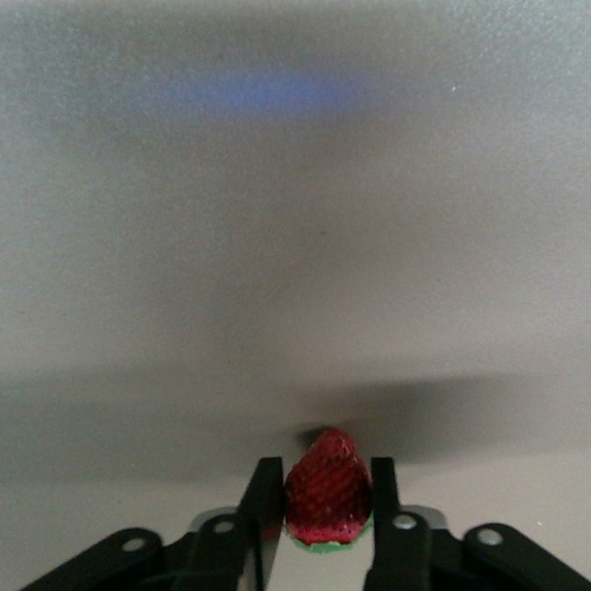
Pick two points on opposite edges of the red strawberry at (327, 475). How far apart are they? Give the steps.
True span ≈ 3.2 cm
Opposite edges: (326, 432), (329, 542)
Span in pixels = √((329 − 326)² + (542 − 432)²) = 110 px
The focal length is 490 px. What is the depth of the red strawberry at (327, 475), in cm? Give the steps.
Depth = focal length × true span / span in pixels = 490 × 3.2 / 110 = 14.3 cm
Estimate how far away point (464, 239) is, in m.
0.130
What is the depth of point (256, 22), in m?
0.104
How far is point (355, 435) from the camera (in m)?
0.164
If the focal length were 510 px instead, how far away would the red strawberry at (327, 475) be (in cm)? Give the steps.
Depth = focal length × true span / span in pixels = 510 × 3.2 / 110 = 14.8 cm
